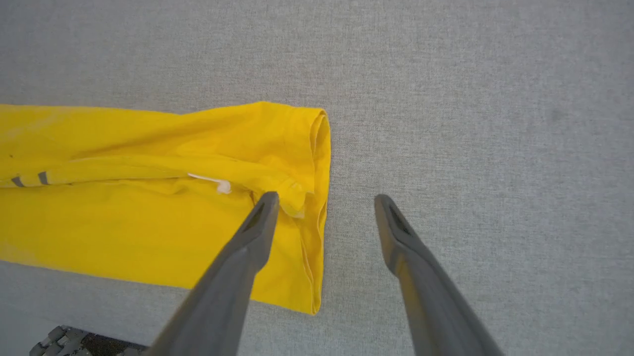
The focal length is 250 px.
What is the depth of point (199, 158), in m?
0.164
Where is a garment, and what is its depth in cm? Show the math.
Position in the image: (132, 184)
Opposite edges: (155, 283), (166, 113)
Size in pixels = √((166 - 155)² + (283 - 113)²) = 170 px
True size ≈ 12.5 cm
Depth = focal length × true size / size in pixels = 250 × 12.5 / 170 = 18.4 cm
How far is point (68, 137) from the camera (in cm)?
18.0
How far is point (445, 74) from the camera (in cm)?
16.8
